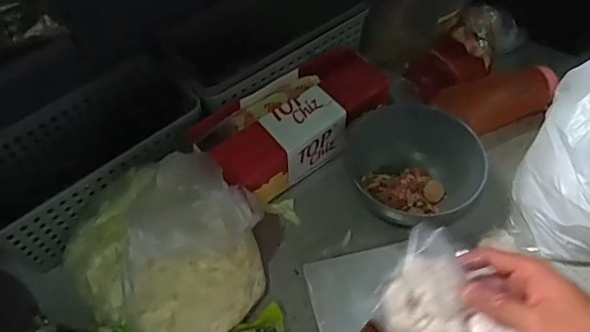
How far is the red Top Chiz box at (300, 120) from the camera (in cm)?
65.2
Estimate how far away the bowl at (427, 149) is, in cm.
60.9
